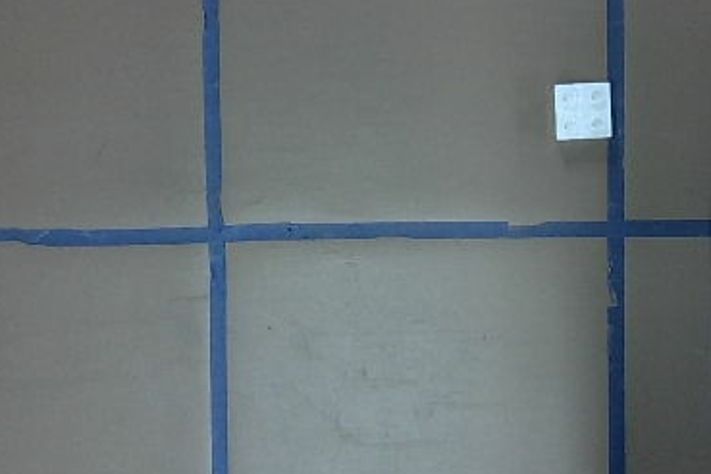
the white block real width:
3 cm
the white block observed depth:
51 cm
